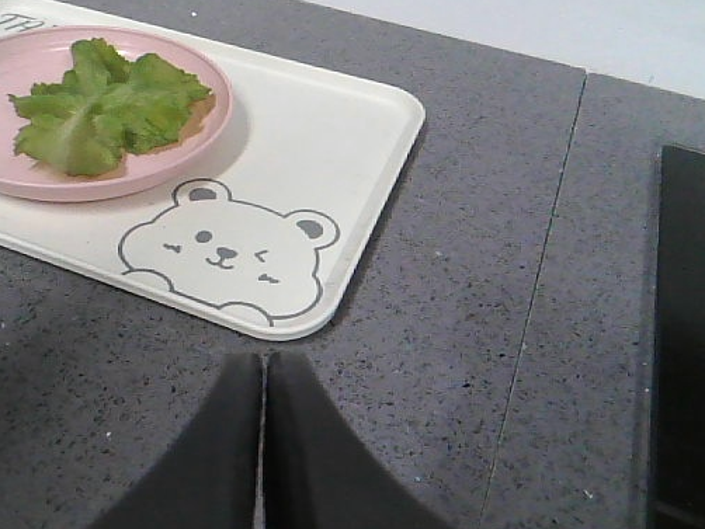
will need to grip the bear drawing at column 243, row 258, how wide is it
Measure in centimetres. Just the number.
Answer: 10.3
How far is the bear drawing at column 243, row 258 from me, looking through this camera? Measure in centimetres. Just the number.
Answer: 38.6
